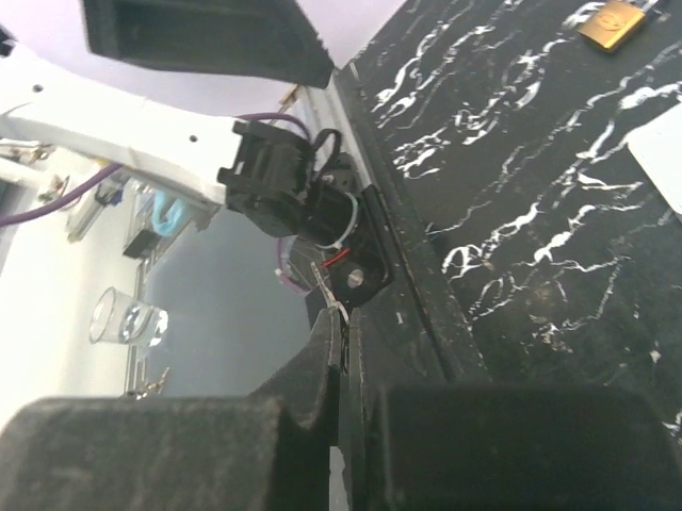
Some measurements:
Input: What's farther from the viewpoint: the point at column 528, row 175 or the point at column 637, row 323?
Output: point at column 528, row 175
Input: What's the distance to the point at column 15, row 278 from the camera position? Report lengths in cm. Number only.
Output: 214.7
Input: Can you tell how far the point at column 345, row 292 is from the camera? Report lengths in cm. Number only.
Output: 46.1
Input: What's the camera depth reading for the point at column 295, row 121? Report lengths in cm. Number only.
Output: 63.2
